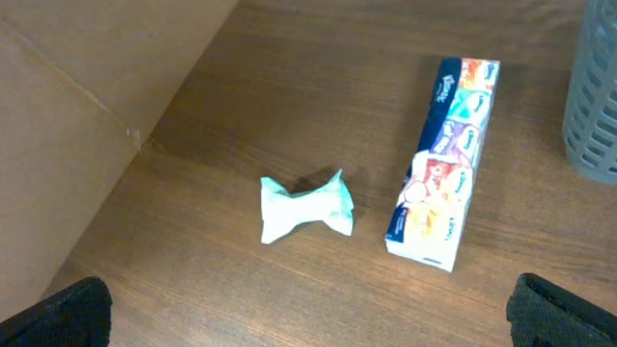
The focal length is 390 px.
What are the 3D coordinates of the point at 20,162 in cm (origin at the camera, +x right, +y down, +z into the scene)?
(-36.9, -1.5, 50.9)

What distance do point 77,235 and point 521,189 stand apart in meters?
0.630

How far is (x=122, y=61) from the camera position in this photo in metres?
0.600

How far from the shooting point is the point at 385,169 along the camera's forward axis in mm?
515

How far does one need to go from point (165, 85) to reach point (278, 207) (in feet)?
1.152

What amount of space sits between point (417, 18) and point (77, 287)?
654 millimetres

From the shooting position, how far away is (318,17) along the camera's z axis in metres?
0.703

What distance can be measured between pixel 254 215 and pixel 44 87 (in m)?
0.320

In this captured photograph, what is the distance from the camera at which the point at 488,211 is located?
0.451 m

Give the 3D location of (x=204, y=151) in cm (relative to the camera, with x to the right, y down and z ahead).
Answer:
(-16.5, -3.6, 62.4)

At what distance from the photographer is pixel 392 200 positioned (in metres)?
0.492

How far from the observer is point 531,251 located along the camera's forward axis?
0.417 m

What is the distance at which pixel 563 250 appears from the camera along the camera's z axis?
0.408 m

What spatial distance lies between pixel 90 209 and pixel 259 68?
354mm

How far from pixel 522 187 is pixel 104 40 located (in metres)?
0.600

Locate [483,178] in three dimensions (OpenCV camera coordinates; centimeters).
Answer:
(21.5, 0.6, 47.0)

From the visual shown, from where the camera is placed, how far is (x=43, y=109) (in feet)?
1.694

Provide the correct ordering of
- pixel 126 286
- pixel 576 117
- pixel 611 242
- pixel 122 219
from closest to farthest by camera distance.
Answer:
1. pixel 576 117
2. pixel 611 242
3. pixel 126 286
4. pixel 122 219

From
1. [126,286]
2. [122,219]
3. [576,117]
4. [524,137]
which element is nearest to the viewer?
[576,117]

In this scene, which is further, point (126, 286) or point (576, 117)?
point (126, 286)

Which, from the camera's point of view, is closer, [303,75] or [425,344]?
[425,344]

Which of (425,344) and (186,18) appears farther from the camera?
(186,18)

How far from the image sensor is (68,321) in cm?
8.2
